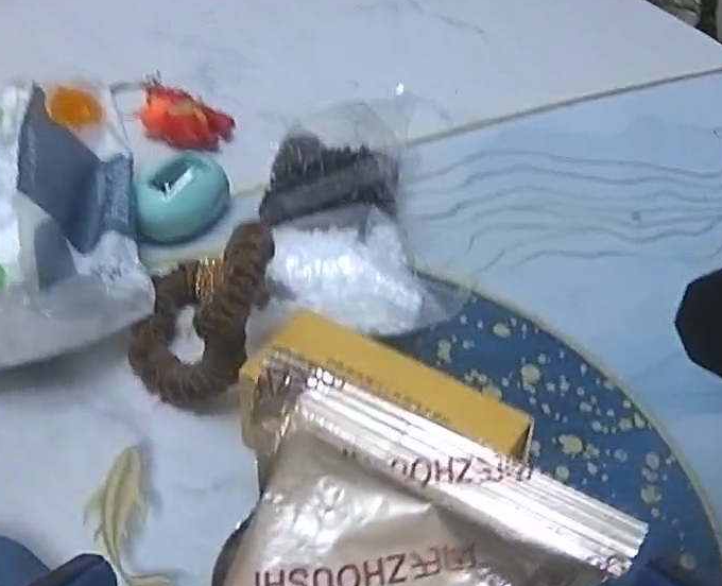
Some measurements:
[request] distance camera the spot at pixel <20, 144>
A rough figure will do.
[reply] 23 cm
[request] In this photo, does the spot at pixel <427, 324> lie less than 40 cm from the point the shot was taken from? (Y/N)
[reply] Y
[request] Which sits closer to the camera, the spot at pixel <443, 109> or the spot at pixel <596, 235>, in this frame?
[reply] the spot at pixel <596, 235>
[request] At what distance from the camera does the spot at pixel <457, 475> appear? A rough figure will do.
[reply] 18 cm
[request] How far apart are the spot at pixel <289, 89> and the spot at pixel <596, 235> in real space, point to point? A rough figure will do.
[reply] 16 cm
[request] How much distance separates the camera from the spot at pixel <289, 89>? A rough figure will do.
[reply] 38 cm
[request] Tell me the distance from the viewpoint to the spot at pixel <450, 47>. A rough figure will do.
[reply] 43 cm
